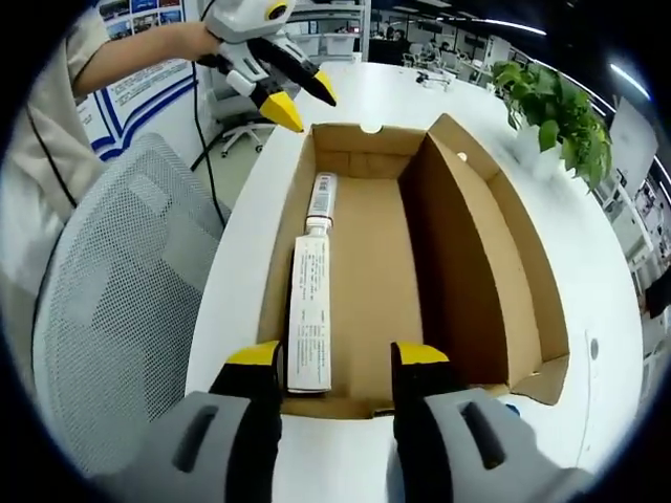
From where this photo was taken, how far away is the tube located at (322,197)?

around 25.1 cm

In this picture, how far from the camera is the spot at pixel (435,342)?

around 18.2 cm

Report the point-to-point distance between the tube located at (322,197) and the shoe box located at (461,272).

around 16.9 cm

